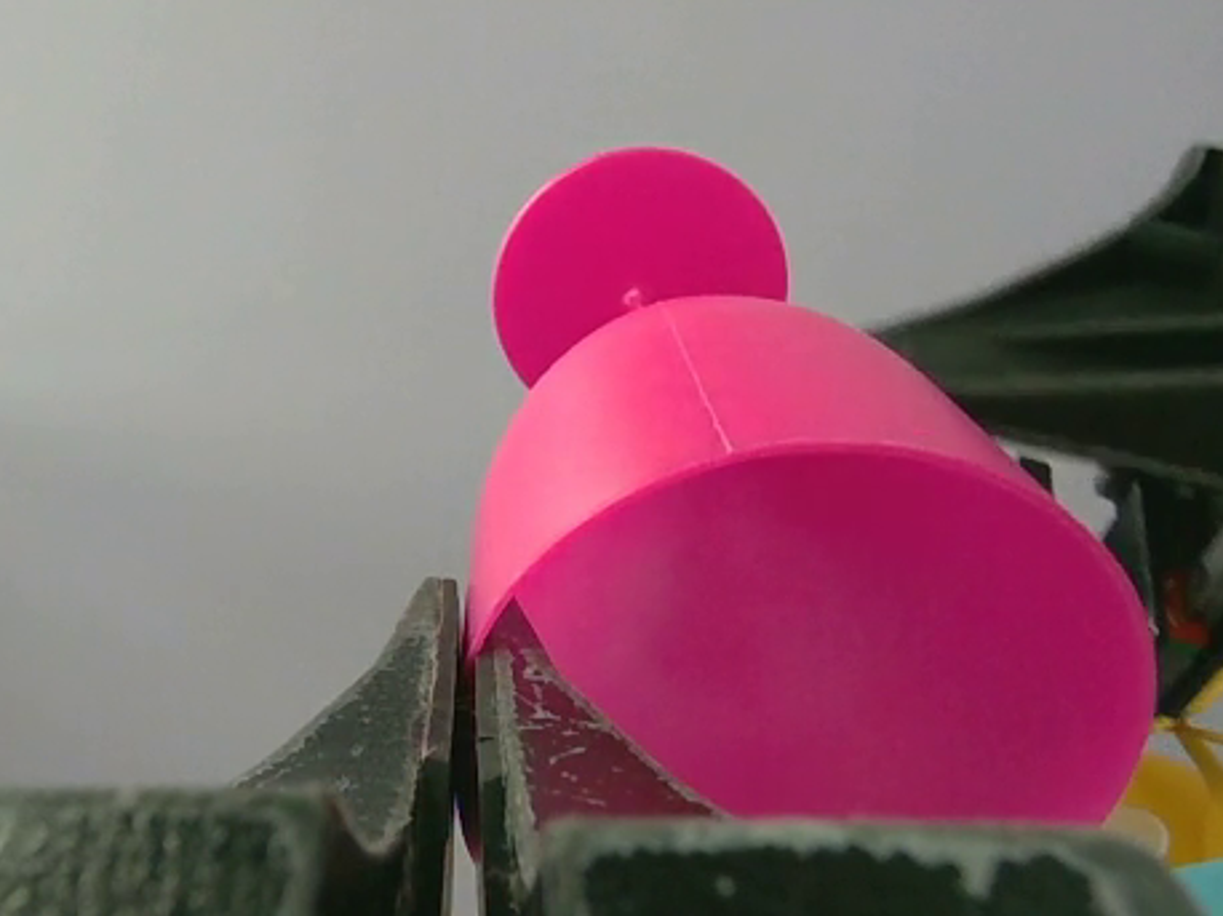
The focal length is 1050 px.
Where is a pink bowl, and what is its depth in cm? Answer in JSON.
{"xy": [749, 530], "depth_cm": 17.8}
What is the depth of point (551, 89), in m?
0.74
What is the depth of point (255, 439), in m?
0.72
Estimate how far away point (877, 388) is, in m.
0.12
